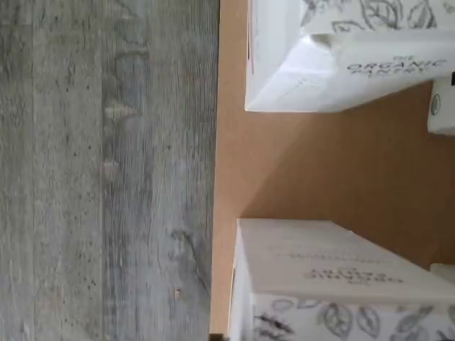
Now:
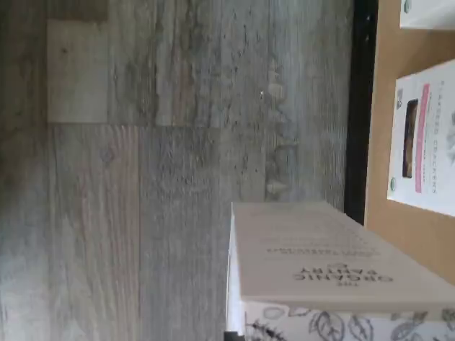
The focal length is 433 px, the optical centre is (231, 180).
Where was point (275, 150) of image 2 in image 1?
[116, 58]
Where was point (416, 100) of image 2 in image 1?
out of view
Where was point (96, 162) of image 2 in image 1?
out of view
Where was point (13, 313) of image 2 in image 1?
out of view
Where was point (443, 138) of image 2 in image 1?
out of view
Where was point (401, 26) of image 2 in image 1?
out of view
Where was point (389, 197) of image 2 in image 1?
[246, 108]
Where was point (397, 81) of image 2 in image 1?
out of view
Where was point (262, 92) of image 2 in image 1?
out of view
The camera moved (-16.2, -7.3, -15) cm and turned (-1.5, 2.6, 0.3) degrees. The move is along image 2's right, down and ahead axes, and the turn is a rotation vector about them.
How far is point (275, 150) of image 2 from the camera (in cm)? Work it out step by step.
In image 1: (116, 58)
Lens distortion: small
Without the rotation = (116, 58) rotated by (1.5, -2.6, -0.3) degrees = (93, 45)
Disparity in x = 93 - 275 = -182 px
Pixels from centre = 93 - 231 = -138 px
Depth = (focal length · move right - pixels from centre · move ahead) / disparity = (433 · (-16.2) - (-138) · (-15)) / (-182) = (-7014.6 - 2070) / (-182) = -9084.6 / (-182) = 49.9 cm
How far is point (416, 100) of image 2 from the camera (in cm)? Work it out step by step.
In image 1: out of view, so can't triangulate
Estimated depth ≈ 38.9 cm
